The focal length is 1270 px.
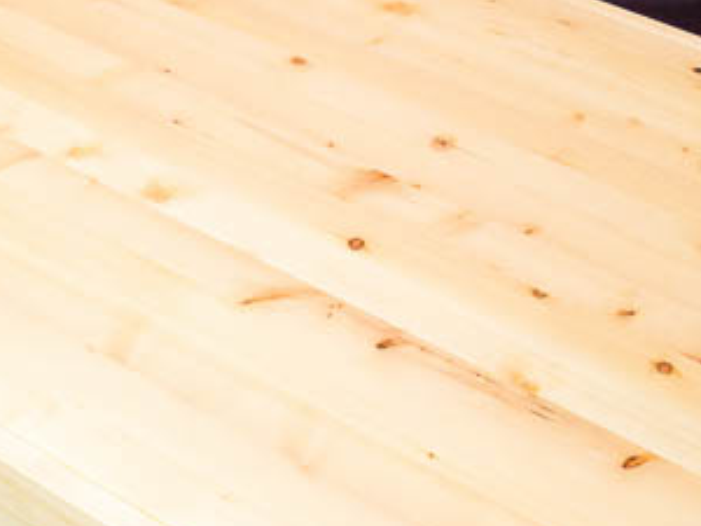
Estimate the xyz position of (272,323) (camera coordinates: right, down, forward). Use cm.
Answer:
(-5, 4, 76)

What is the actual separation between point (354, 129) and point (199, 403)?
284 millimetres

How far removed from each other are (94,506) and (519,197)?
371mm

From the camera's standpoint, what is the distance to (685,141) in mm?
941

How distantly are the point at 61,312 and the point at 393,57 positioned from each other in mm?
367

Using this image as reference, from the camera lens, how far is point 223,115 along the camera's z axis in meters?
0.91

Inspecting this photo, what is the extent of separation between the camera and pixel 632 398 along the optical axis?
0.74m

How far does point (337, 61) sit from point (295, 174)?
0.15m

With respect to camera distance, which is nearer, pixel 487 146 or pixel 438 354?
pixel 438 354

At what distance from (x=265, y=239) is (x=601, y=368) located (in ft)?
0.73

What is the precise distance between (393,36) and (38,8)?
0.92 feet

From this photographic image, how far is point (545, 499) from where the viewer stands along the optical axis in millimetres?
678

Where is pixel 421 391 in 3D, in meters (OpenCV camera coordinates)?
(0.04, 0.07, 0.73)

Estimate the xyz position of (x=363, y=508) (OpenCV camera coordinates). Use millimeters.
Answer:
(6, 129, 663)

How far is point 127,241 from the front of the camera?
0.80 m

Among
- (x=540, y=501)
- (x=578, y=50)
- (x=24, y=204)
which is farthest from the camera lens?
(x=578, y=50)

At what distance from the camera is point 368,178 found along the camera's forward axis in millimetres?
871

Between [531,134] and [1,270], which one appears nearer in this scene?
[1,270]

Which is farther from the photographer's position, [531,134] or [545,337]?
[531,134]

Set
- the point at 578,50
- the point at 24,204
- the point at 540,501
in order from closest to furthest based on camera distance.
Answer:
the point at 540,501 → the point at 24,204 → the point at 578,50

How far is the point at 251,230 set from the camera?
82 cm

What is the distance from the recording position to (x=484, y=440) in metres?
0.71

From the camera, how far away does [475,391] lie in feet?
2.41
